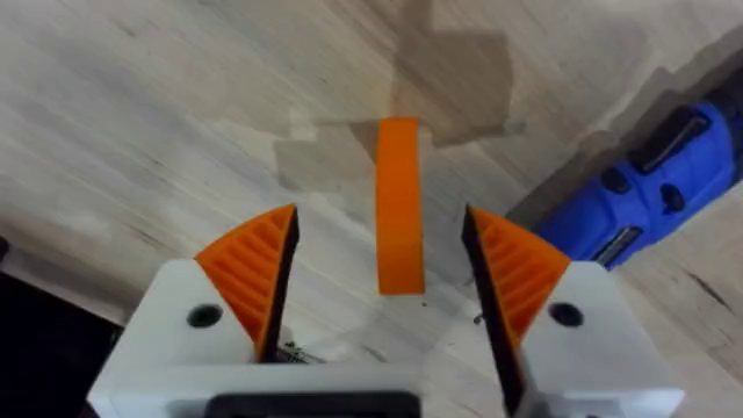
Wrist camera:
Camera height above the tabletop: 20.9 cm
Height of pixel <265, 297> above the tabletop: 14.3 cm
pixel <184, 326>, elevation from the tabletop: 15.6 cm
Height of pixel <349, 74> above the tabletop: 0.0 cm
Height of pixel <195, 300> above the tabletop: 14.9 cm
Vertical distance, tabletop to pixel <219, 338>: 15.9 cm
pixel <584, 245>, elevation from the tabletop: 4.3 cm
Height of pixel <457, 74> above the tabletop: 0.0 cm
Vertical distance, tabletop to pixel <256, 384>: 17.1 cm
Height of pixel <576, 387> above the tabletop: 16.6 cm
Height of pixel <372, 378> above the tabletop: 16.9 cm
